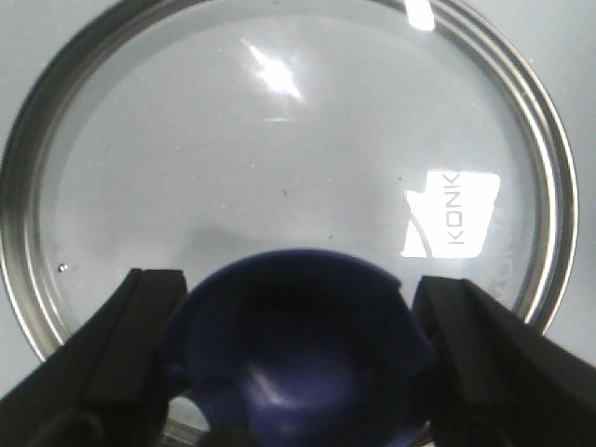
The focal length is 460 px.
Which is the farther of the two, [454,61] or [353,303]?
[454,61]

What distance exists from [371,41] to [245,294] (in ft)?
0.265

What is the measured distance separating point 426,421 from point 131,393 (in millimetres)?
54

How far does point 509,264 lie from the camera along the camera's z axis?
156mm

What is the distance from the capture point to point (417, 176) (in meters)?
0.145

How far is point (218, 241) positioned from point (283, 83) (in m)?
0.054

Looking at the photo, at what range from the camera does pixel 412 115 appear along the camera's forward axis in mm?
139

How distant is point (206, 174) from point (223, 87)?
0.027 metres

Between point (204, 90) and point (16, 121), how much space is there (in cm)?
5.1

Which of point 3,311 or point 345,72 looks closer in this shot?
point 345,72

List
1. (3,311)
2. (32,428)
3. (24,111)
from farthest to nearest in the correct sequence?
(3,311)
(24,111)
(32,428)

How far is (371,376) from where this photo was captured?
0.307ft

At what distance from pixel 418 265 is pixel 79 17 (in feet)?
0.414

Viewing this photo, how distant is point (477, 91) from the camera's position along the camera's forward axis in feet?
0.450

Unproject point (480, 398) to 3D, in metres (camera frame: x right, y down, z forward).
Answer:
(0.029, 0.032, 0.075)

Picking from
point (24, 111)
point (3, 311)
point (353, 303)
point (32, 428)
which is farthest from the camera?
point (3, 311)

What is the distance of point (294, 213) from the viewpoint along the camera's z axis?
147 millimetres

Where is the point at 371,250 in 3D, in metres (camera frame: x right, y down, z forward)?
(0.024, 0.016, 0.153)

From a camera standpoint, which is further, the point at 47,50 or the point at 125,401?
the point at 47,50

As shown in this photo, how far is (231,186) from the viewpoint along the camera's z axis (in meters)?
0.143

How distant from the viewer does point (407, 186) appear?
14.6cm

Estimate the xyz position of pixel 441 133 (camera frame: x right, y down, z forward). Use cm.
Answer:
(4.4, -2.1, 14.1)

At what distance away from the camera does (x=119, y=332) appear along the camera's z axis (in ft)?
0.275
